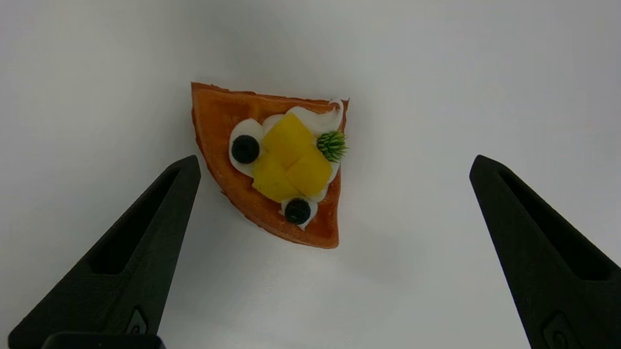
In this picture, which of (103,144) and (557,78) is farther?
(557,78)

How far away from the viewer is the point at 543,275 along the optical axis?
8.7 cm

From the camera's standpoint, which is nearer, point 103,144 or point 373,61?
point 103,144

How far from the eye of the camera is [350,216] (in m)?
0.25

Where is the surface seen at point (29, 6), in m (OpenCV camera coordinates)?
(-0.167, -0.100, 0.207)

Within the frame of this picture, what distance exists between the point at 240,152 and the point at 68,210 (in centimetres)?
11.0

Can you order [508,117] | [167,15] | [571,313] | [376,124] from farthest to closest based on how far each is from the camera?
[508,117], [376,124], [167,15], [571,313]

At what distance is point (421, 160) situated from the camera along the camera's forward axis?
0.892ft

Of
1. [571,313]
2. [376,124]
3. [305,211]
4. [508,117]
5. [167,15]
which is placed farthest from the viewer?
[508,117]

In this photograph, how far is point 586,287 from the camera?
0.253 feet

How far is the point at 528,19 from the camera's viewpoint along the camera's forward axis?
31.5cm

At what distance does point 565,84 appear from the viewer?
321 mm

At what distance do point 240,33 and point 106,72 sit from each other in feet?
0.29

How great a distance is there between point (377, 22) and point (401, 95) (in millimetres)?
58

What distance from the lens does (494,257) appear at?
28.2cm

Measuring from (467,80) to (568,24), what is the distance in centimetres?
12.7

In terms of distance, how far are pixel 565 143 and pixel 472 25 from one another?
0.13m

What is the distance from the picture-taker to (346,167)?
0.25m

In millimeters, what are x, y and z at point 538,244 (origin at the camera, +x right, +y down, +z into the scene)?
(57, 18, 90)

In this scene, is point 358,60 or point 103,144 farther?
point 358,60

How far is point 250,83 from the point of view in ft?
0.79

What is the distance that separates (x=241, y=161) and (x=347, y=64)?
0.399 ft

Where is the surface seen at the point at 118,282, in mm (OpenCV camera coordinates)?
(-41, 23, 74)
